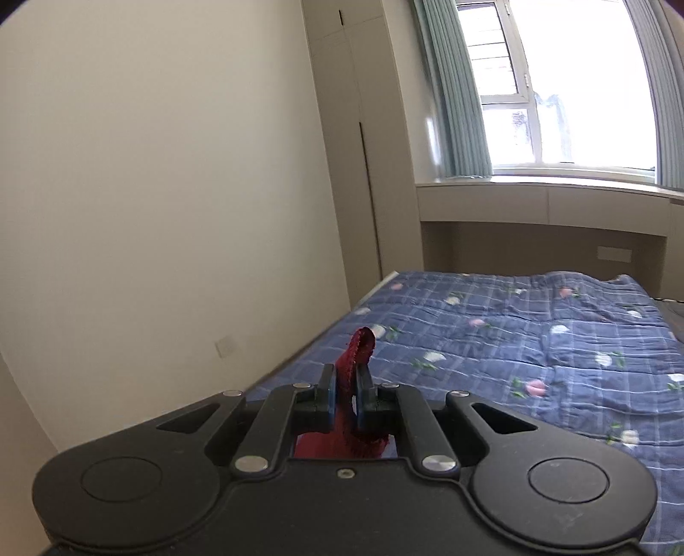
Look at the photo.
[request] Out of the tall wardrobe at pixel (355, 149) and the cream wall at pixel (171, 171), which one is the farther away? Use a full sentence.
[reply] Between the cream wall at pixel (171, 171) and the tall wardrobe at pixel (355, 149), the one that lies farther from the camera is the tall wardrobe.
[request] Tell me how far into the scene the blue checked quilt at pixel (513, 342) sits, measured from the camera. (in metres) Roughly is fine. Use a full sentence.
[reply] Looking through the camera, the blue checked quilt at pixel (513, 342) is about 0.7m away.
[request] Where along the depth axis is the spot at (477, 186), counting from the camera? (in metres) Roughly is fine. Use a full sentence.
[reply] The scene depth at the spot at (477, 186) is 1.4m.
[request] How far does the camera sit from the spot at (257, 94)? (in metres) Roughly is fine. Use a full sentence.
[reply] The z-distance from the camera to the spot at (257, 94) is 1.3m.
[request] How much farther away does the spot at (245, 28) sit than the spot at (296, 517)? (in metres) Roughly is fine. Use a full sentence.
[reply] How much farther the spot at (245, 28) is than the spot at (296, 517) from the camera: 1.1m.
[request] Give me the range from the camera to the spot at (582, 383). (in metres) Roughly is fine. Use a full sentence.
[reply] In camera coordinates, the spot at (582, 383) has a depth of 0.5m.
